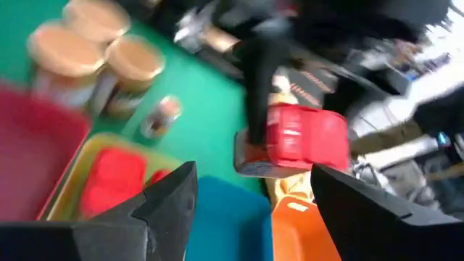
What distance is the pink tray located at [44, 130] from the robot's fingertips, in cm? Leave out the unit. 27.0
